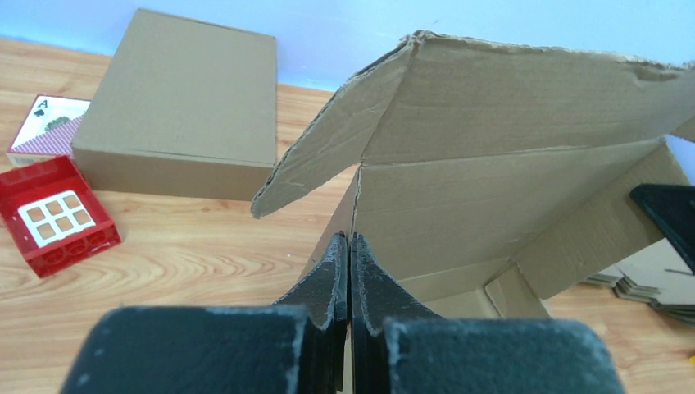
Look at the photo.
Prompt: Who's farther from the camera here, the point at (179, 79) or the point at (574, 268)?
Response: The point at (179, 79) is the more distant one.

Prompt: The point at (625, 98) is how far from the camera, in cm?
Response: 17.1 centimeters.

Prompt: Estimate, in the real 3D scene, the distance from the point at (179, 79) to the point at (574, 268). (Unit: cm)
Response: Approximately 45.2 centimeters.

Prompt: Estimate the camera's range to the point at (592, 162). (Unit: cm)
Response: About 22.6 centimeters.

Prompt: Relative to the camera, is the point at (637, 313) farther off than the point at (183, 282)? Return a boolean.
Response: true

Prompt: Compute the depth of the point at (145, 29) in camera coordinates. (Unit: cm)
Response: 44.0 centimeters or so.

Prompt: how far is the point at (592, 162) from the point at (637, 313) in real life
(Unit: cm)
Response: Just about 38.1 centimeters.

